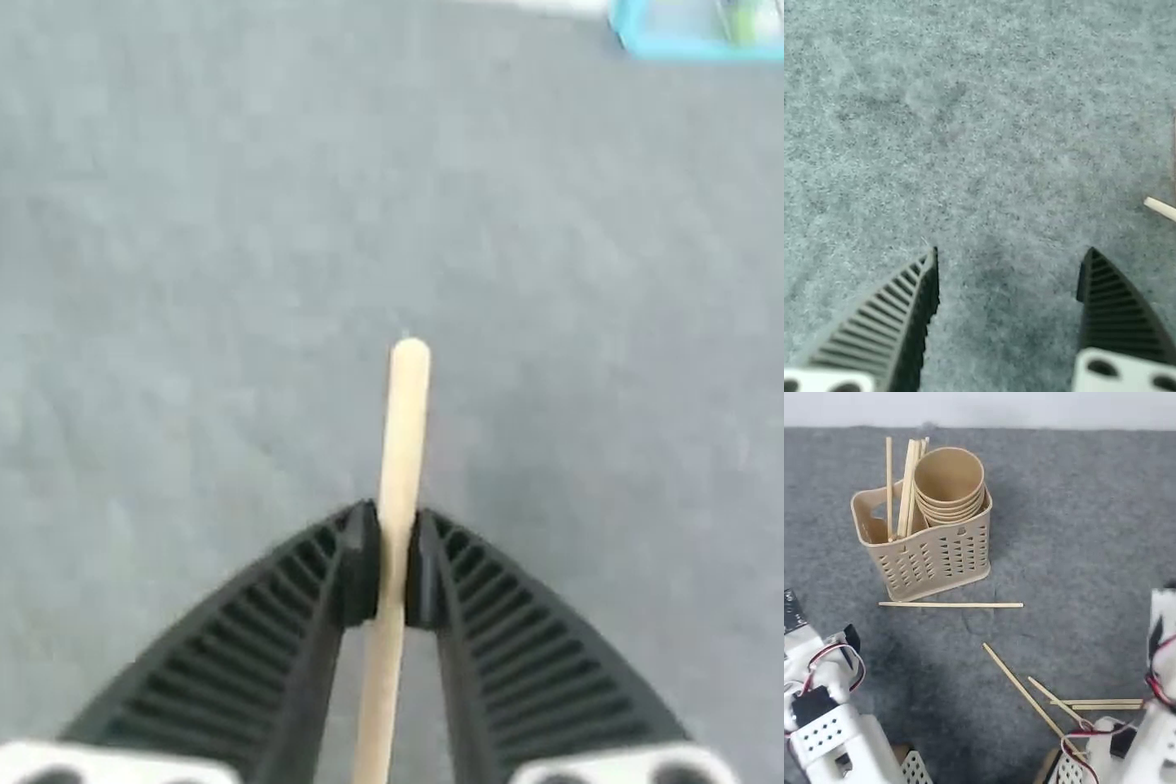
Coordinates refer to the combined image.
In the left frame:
Input: What's the range from the camera to pixel [502, 381]? Reply in plain English.
Output: Along the camera's viewing axis, pixel [502, 381] is 35.3 cm out.
Input: Taking depth into account, what's the distance between pixel [66, 603] and the clamped chopstick @ [398, 473]? Reply in plain English.
Output: The direct distance between pixel [66, 603] and the clamped chopstick @ [398, 473] works out to 20.3 cm.
Input: What is the distance between the camera and the clamped chopstick @ [398, 473]? Reply in plain English.
Output: From the look of it, the clamped chopstick @ [398, 473] is 13.1 cm from the camera.
Input: Which is closer to the camera if you compare pixel [187, 139] and pixel [66, 603]? Reply in plain English.
Output: Between pixel [66, 603] and pixel [187, 139], the nearer to the camera turns out to be pixel [66, 603].
